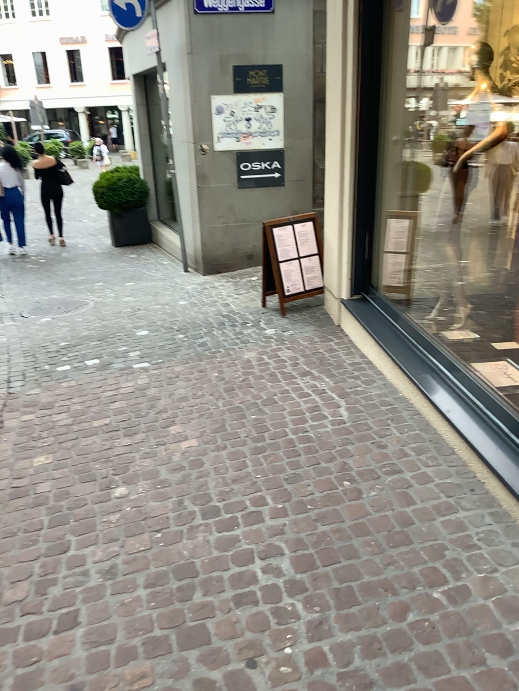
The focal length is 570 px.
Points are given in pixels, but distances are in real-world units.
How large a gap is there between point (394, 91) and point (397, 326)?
1.70 metres

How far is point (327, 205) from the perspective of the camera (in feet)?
15.1

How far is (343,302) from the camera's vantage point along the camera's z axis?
4691 mm

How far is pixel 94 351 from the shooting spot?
15.5ft

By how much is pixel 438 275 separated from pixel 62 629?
11.8ft

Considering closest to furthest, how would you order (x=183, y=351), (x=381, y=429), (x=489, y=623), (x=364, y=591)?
1. (x=489, y=623)
2. (x=364, y=591)
3. (x=381, y=429)
4. (x=183, y=351)

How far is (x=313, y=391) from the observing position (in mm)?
3652

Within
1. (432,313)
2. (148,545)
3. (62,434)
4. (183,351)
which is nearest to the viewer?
(148,545)

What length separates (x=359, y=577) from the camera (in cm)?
207

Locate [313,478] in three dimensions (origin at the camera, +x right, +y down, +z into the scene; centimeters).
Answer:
(26, 66, 272)

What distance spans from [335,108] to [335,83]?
0.54 feet

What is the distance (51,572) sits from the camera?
2.24 meters

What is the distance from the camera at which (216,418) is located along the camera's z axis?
342 centimetres

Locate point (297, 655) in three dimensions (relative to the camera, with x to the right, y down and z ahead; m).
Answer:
(0.12, 0.99, 1.79)

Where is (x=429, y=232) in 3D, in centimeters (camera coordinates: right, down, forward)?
(131, -81, 439)

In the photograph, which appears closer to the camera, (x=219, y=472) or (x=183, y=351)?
(x=219, y=472)

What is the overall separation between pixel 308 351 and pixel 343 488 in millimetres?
1859

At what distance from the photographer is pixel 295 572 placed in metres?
2.13

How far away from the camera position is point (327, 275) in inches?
190

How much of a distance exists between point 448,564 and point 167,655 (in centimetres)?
104

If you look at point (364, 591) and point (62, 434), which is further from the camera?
point (62, 434)

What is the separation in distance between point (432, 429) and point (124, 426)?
176 centimetres

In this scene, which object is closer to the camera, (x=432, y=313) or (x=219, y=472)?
(x=219, y=472)
